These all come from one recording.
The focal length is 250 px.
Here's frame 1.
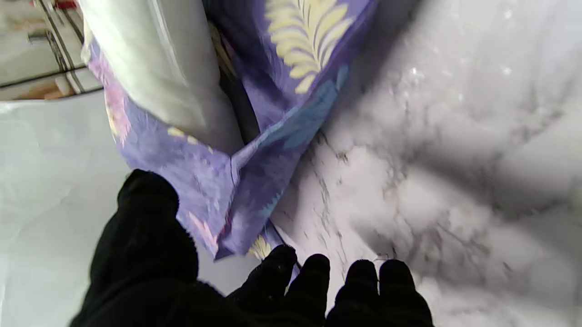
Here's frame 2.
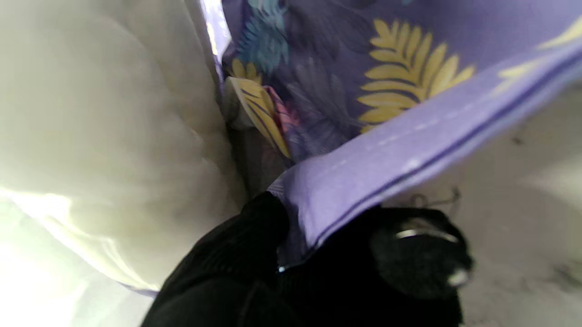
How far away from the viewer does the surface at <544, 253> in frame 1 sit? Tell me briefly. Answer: Close to 10.5 centimetres.
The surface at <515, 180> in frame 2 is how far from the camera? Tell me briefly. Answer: Roughly 7.7 centimetres.
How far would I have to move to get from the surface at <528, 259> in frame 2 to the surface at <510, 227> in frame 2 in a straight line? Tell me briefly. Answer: Estimated: 1.0 centimetres.
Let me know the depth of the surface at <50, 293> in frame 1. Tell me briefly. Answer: Around 42.1 centimetres.
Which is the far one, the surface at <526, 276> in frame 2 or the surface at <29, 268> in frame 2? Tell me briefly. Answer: Looks like the surface at <29, 268> in frame 2.
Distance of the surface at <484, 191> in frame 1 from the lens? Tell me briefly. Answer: It's 11.4 centimetres away.
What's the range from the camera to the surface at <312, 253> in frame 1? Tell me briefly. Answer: 29.6 centimetres, roughly.
